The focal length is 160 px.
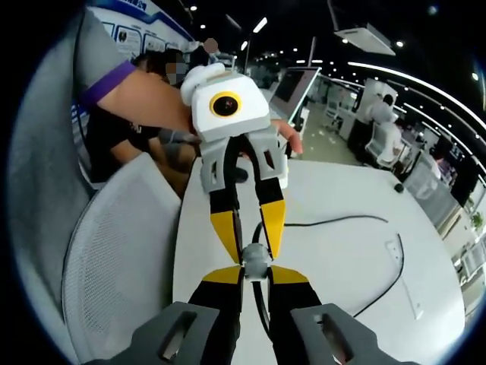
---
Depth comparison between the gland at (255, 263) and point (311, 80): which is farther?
Point (311, 80).
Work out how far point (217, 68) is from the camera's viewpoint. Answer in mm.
Around 133 mm.
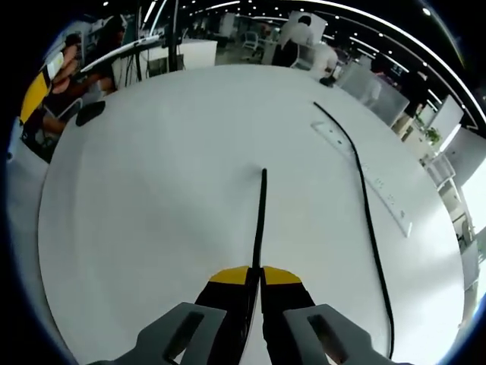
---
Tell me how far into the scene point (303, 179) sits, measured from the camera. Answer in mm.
Around 205 mm.
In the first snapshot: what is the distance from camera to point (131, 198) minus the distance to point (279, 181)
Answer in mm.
Around 95 mm.
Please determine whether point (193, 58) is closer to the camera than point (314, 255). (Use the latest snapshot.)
No.
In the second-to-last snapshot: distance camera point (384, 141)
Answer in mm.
Around 1804 mm.
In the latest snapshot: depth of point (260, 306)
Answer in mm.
Around 111 mm.
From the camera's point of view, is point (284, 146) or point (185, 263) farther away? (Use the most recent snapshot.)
Point (284, 146).
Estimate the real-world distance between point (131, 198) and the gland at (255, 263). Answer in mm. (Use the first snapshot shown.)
Around 262 mm.
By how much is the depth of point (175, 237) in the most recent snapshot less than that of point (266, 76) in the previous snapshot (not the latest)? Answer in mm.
3635 mm.
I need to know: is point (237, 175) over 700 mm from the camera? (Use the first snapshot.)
No.
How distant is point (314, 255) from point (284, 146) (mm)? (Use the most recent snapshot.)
Around 161 mm.
